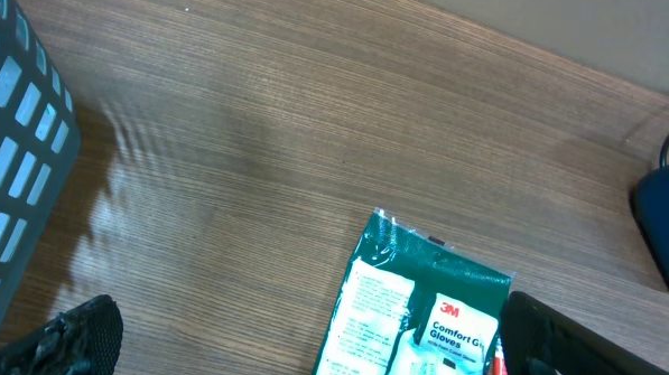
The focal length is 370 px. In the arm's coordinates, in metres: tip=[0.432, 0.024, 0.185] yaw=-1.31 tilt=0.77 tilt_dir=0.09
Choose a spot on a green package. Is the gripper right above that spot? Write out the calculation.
Green package: pixel (420, 297)
Going straight down, the gripper lands at: (267, 304)
Error right in the image ~ 0.121 m
Error up in the image ~ 0.007 m
Image right, in the arm's axes = (cos(yaw), sin(yaw)) = (cos(-1.31), sin(-1.31)) = (0.258, -0.966)
Image up, in the arm's axes = (-sin(yaw), cos(yaw)) = (0.966, 0.258)
Move = error right * image right + error up * image up = 0.121 * (0.258, -0.966) + 0.007 * (0.966, 0.258) = (0.038, -0.115) m
New position = tip + move = (0.432, 0.024) + (0.038, -0.115) = (0.470, -0.091) m
Distance to move = sqrt(0.038**2 + (-0.115)**2) = 0.121 m
Lined up (within 0.02 m)? 0.121 >= 0.02, so no
